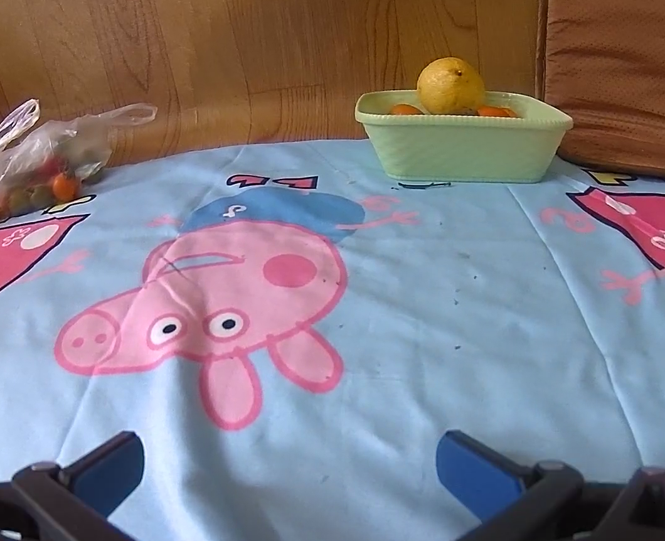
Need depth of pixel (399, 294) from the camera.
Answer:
around 9.1 inches
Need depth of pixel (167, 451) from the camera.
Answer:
around 6.3 inches
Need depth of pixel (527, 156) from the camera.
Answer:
around 12.8 inches
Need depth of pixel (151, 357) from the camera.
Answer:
around 8.1 inches
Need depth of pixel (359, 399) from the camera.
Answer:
around 7.0 inches
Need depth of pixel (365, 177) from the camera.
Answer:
around 14.6 inches
